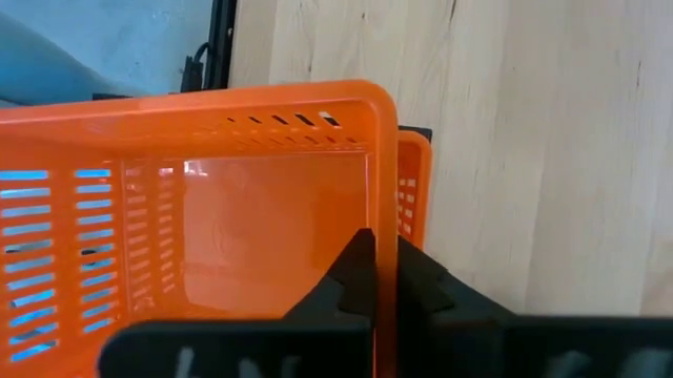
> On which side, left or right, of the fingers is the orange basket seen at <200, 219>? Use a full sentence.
The lateral correction needed for the orange basket seen at <200, 219> is to the left.
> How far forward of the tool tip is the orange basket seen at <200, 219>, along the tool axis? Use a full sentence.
To be level with the orange basket seen at <200, 219>, the gripper must still advance 0.098 m.
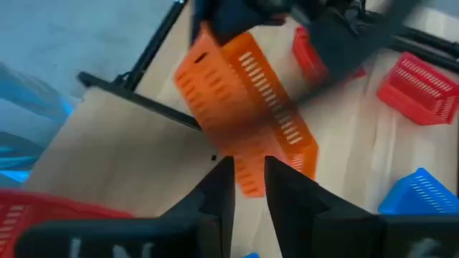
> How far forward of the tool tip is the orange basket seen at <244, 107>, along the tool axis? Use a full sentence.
To be level with the orange basket seen at <244, 107>, the gripper must still advance 0.082 m.
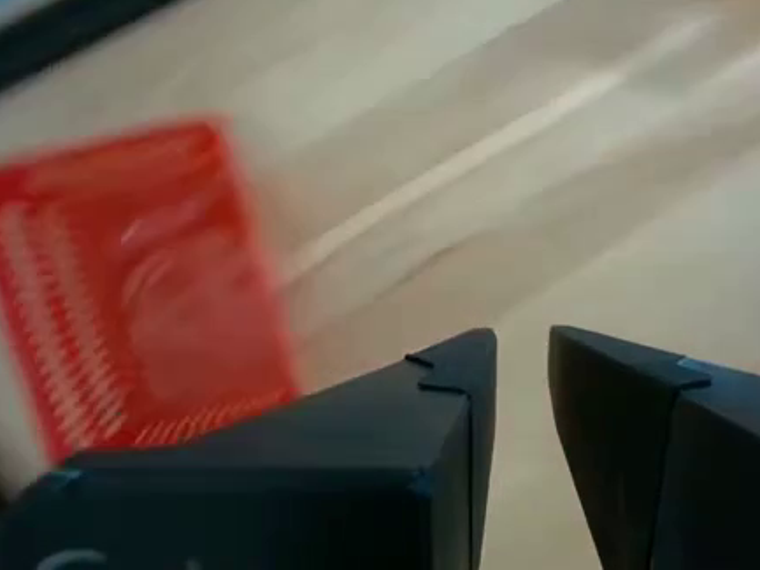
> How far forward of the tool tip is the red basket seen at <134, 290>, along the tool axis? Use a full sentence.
To be level with the red basket seen at <134, 290>, the gripper must still advance 0.176 m.
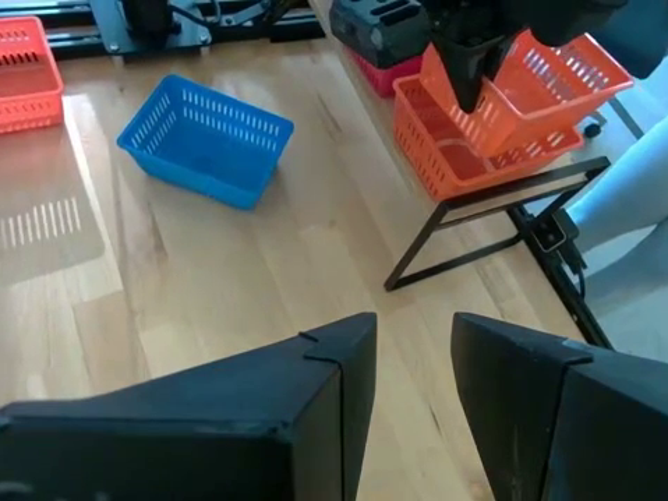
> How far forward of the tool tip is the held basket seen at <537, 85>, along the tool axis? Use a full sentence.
To be level with the held basket seen at <537, 85>, the gripper must still advance 0.353 m.
